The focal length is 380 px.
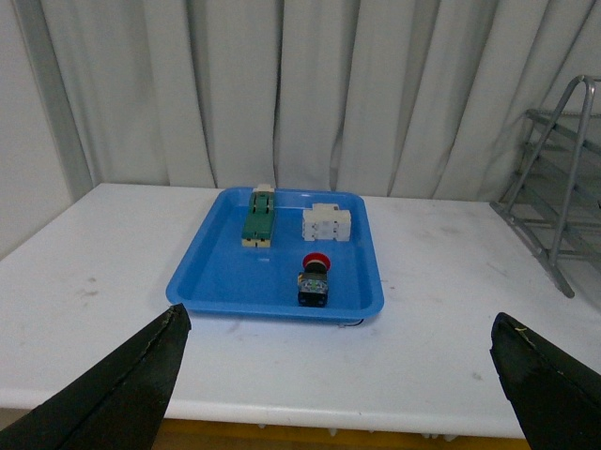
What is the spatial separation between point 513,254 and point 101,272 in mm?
627

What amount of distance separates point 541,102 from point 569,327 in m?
0.378

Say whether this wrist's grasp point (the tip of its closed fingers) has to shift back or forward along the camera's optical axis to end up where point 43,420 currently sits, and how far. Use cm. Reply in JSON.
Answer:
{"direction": "back", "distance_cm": 4.1}

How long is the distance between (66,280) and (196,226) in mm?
212

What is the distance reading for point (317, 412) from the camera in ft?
1.171

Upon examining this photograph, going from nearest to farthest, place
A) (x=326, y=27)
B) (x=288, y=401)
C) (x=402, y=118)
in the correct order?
1. (x=288, y=401)
2. (x=326, y=27)
3. (x=402, y=118)

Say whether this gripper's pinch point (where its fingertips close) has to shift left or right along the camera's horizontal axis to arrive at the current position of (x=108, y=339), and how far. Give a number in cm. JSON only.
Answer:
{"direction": "left", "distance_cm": 22.9}

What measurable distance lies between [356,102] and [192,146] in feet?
1.011

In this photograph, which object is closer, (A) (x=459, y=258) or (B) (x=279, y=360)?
(B) (x=279, y=360)

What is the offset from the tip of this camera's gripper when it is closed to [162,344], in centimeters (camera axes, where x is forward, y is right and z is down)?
(-1.8, -4.0, 0.4)

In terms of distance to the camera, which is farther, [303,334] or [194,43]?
[194,43]

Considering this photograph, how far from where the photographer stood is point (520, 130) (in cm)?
65.0

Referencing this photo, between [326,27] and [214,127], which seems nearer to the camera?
[326,27]

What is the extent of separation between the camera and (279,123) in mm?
666

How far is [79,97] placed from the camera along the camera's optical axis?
0.659m

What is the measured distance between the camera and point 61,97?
2.110ft

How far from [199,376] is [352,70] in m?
0.502

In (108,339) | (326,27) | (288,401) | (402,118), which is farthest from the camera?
(402,118)

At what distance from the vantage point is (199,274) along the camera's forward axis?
518mm

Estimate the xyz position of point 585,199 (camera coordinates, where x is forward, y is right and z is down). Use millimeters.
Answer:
(506, 389, -43)

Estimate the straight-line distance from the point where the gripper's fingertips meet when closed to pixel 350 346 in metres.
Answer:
0.348

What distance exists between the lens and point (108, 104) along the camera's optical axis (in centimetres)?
66.4

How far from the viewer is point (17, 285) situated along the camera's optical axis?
50.4cm

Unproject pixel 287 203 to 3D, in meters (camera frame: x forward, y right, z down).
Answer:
(0.700, -0.023, -0.050)

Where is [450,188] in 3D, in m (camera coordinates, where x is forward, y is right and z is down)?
(0.719, 0.289, -0.080)

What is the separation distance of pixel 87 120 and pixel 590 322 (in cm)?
84.7

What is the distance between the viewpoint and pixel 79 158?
0.705m
